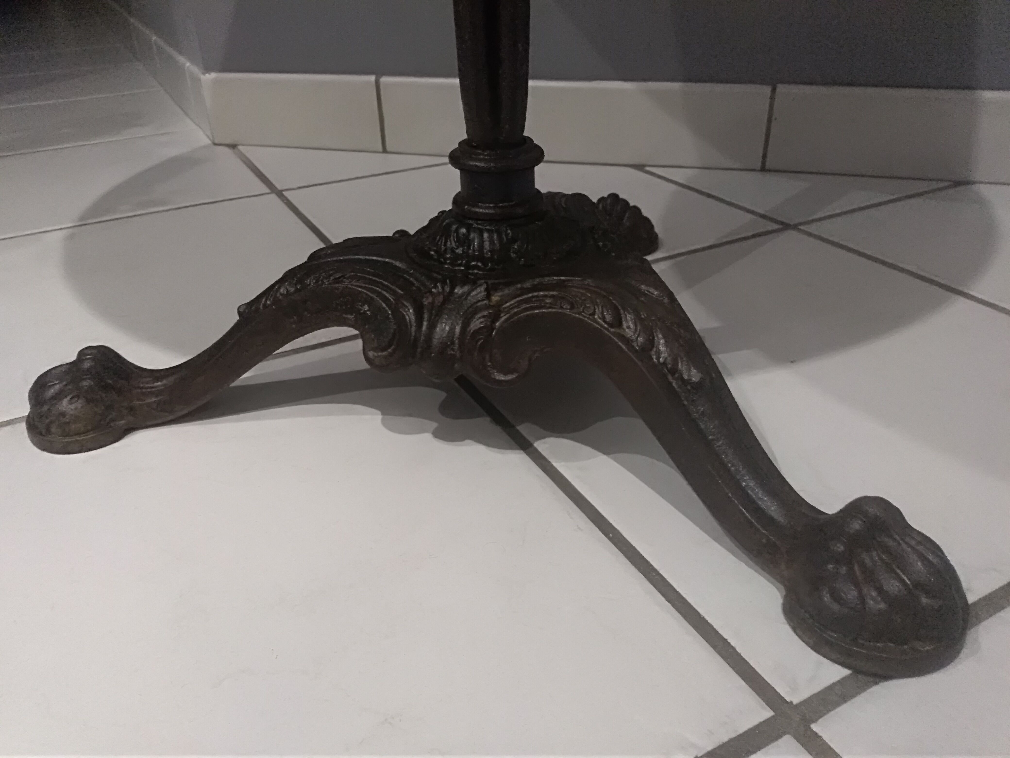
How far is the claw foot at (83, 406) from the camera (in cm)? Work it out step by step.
Endpoints: (88, 346), (87, 451)
Real span: about 5.6 cm
Apparent span = sqrt((88 - 87)^2 + (451 - 346)^2) = 105 px
Focal length: about 760 px
Depth = focal length * real span / apparent span = 760 * 5.6 / 105 = 40.5 cm
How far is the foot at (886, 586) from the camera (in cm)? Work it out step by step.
Endpoints: (782, 602), (968, 603)
Real span: about 6.8 cm
Apparent span = sqrt((968 - 782)^2 + (603 - 602)^2) = 186 px
Depth = focal length * real span / apparent span = 760 * 6.8 / 186 = 27.8 cm
